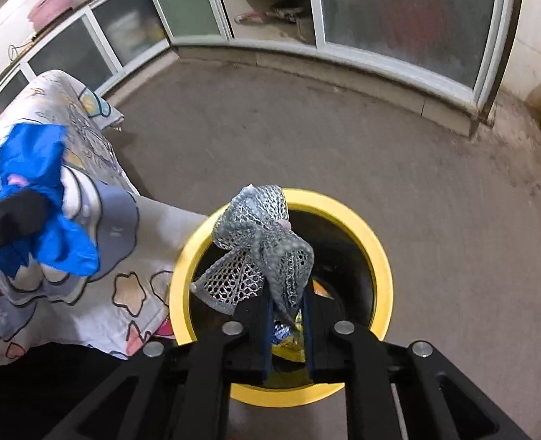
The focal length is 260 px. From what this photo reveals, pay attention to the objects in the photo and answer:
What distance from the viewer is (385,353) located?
0.07 meters

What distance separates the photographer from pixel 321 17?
2.171ft

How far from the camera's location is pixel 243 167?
0.77 meters

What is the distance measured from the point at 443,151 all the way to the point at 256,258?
0.79 meters

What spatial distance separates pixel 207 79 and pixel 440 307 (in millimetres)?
1340

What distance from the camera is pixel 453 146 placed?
2.094 feet

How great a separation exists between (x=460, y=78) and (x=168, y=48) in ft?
5.57

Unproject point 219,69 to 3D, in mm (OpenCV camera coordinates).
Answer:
(-278, -781, 1161)

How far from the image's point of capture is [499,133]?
0.62 metres

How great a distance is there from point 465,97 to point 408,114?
0.23 meters

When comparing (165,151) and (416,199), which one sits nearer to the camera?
(416,199)

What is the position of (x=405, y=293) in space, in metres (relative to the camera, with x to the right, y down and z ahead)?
(0.295, 0.166, 0.492)

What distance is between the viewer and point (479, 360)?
363mm

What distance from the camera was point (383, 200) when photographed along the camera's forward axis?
0.61 metres

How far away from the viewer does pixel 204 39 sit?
111.7 centimetres

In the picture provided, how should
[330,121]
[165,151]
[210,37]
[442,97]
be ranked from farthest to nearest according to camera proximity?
[210,37] → [165,151] → [330,121] → [442,97]

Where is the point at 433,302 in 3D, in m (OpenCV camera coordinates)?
(0.359, 0.188, 0.463)

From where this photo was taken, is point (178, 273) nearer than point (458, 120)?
Yes

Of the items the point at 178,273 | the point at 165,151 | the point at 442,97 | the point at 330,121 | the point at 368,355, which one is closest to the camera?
the point at 368,355

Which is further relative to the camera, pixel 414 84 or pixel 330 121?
pixel 330 121

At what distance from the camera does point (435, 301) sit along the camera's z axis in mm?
463

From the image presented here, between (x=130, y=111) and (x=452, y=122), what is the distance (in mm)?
1517

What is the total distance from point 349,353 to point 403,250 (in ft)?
1.80
